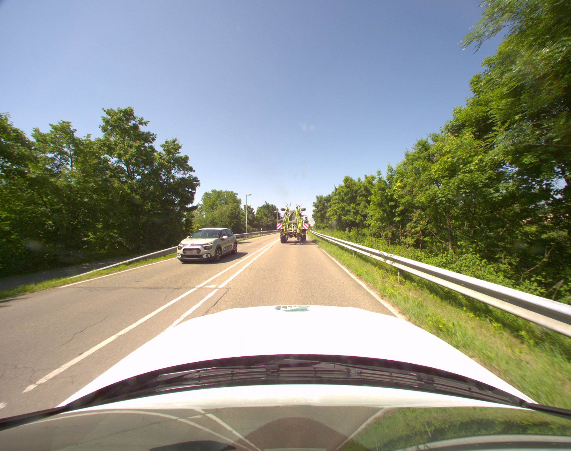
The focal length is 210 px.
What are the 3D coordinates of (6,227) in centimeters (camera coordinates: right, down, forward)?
(-1330, 15, 1005)

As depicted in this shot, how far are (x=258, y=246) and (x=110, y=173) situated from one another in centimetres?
1163

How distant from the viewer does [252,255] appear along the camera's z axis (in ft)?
36.0

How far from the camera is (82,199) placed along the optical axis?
11592 millimetres

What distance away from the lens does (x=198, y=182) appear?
20874 millimetres

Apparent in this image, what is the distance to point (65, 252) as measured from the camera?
12.1 meters

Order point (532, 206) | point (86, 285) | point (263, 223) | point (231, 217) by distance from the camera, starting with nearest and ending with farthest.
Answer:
point (86, 285), point (532, 206), point (231, 217), point (263, 223)

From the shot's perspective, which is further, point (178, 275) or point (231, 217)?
point (231, 217)

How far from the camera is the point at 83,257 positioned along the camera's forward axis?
12340 mm

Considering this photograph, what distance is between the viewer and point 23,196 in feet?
38.8

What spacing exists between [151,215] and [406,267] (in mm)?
18101

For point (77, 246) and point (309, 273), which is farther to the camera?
point (77, 246)

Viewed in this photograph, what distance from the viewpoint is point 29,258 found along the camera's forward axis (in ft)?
32.8

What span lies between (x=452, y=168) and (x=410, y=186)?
5576 millimetres

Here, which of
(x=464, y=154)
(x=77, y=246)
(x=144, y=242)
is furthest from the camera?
(x=144, y=242)

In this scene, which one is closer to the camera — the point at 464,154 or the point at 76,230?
the point at 464,154

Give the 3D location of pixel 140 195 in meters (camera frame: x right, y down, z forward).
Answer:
(-12.12, -2.27, 17.37)

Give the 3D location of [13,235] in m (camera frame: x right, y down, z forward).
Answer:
(-13.09, 0.52, 10.13)

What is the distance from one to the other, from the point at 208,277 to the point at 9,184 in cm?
1395

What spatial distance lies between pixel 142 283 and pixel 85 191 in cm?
1031

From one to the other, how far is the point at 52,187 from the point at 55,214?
137 centimetres

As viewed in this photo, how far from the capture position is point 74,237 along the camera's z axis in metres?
12.7

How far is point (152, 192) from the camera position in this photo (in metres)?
17.0
